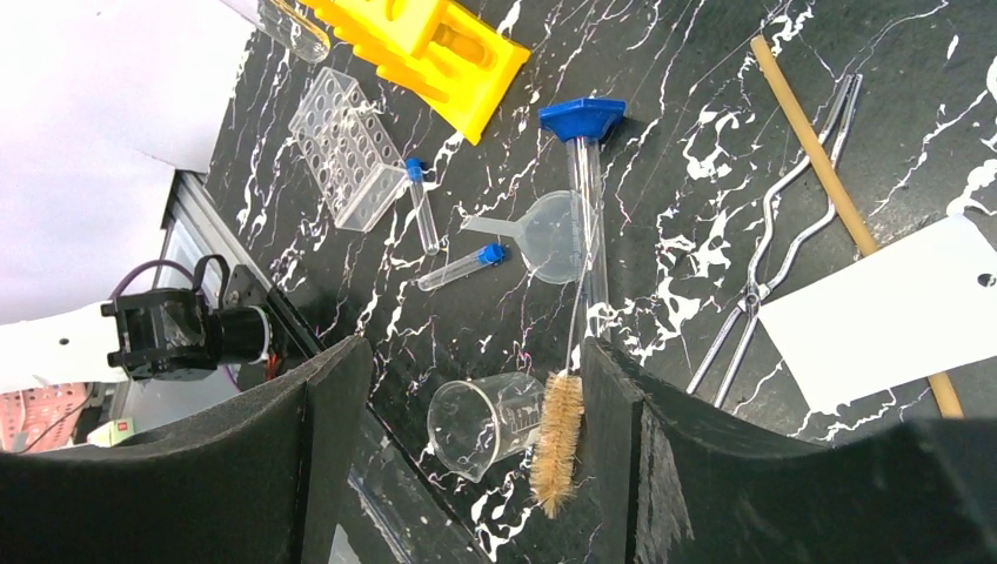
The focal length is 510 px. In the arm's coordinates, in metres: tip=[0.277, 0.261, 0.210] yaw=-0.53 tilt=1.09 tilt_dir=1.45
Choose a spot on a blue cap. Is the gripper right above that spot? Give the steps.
Blue cap: at (580, 118)
Spot straight below the gripper: (682, 335)
Error right in the picture ≈ -0.039 m
Error up in the picture ≈ 0.126 m
Picture right, in the arm's axes = (cos(yaw), sin(yaw)) = (cos(-0.53), sin(-0.53)) = (0.863, -0.506)
Picture up, in the arm's axes = (-sin(yaw), cos(yaw)) = (0.506, 0.863)
Move = error right · picture right + error up · picture up = -0.039 · (0.863, -0.506) + 0.126 · (0.506, 0.863) = (0.030, 0.128) m
Goal = tip + move = (0.277, 0.261) + (0.030, 0.128) = (0.307, 0.389) m
Distance to move = √(0.030² + 0.128²) = 0.131 m
Lined up (within 0.02 m)? 0.131 ≥ 0.02, so no
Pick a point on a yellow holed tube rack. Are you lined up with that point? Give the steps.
Yellow holed tube rack: at (468, 64)
Spot straight below the gripper: (682, 335)
Error right in the picture ≈ -0.141 m
Error up in the picture ≈ 0.201 m
Picture right, in the arm's axes = (cos(yaw), sin(yaw)) = (cos(-0.53), sin(-0.53)) = (0.863, -0.506)
Picture up, in the arm's axes = (-sin(yaw), cos(yaw)) = (0.506, 0.863)
Move = error right · picture right + error up · picture up = -0.141 · (0.863, -0.506) + 0.201 · (0.506, 0.863) = (-0.020, 0.245) m
Goal = tip + move = (0.277, 0.261) + (-0.020, 0.245) = (0.257, 0.506) m
Distance to move = √((-0.020)² + 0.245²) = 0.246 m
Lined up (within 0.02 m)? 0.246 ≥ 0.02, so no
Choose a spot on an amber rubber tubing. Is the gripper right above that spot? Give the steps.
Amber rubber tubing: at (943, 390)
Spot straight below the gripper: (682, 335)
Error right in the picture ≈ 0.117 m
Error up in the picture ≈ -0.025 m
Picture right, in the arm's axes = (cos(yaw), sin(yaw)) = (cos(-0.53), sin(-0.53)) = (0.863, -0.506)
Picture up, in the arm's axes = (-sin(yaw), cos(yaw)) = (0.506, 0.863)
Move = error right · picture right + error up · picture up = 0.117 · (0.863, -0.506) + (-0.025) · (0.506, 0.863) = (0.088, -0.081) m
Goal = tip + move = (0.277, 0.261) + (0.088, -0.081) = (0.365, 0.180) m
Distance to move = √(0.088² + (-0.081)²) = 0.120 m
Lined up (within 0.02 m)? 0.120 ≥ 0.02, so no
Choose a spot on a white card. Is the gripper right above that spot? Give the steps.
White card: at (888, 323)
Spot straight below the gripper: (682, 335)
Error right in the picture ≈ 0.099 m
Error up in the picture ≈ 0.005 m
Picture right, in the arm's axes = (cos(yaw), sin(yaw)) = (cos(-0.53), sin(-0.53)) = (0.863, -0.506)
Picture up, in the arm's axes = (-sin(yaw), cos(yaw)) = (0.506, 0.863)
Move = error right · picture right + error up · picture up = 0.099 · (0.863, -0.506) + 0.005 · (0.506, 0.863) = (0.088, -0.046) m
Goal = tip + move = (0.277, 0.261) + (0.088, -0.046) = (0.365, 0.215) m
Distance to move = √(0.088² + (-0.046)²) = 0.099 m
Lined up (within 0.02 m)? 0.099 ≥ 0.02, so no
